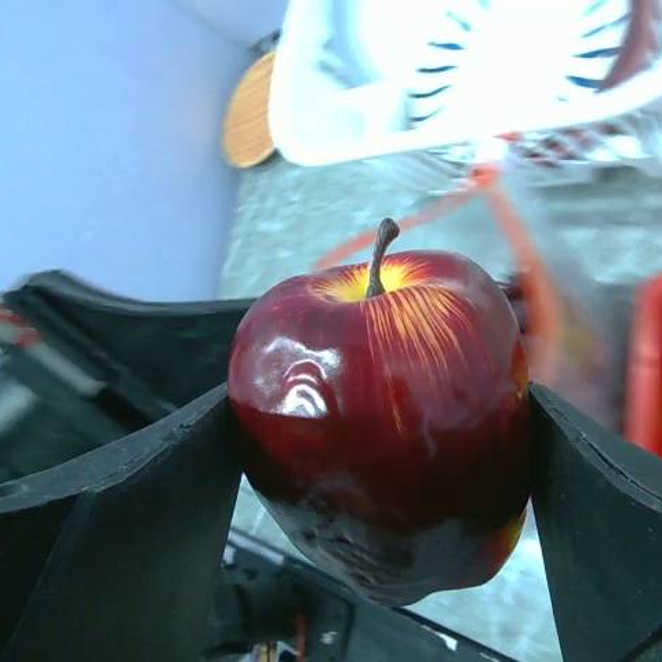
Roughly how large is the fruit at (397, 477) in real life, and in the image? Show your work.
Real size: about 8.3 cm
Opposite edges: (355, 265), (421, 598)
Size in the image = sqrt((421 - 355)^2 + (598 - 265)^2) = 339 px
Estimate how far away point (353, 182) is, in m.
0.660
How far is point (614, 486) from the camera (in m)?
0.079
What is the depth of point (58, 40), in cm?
68.1
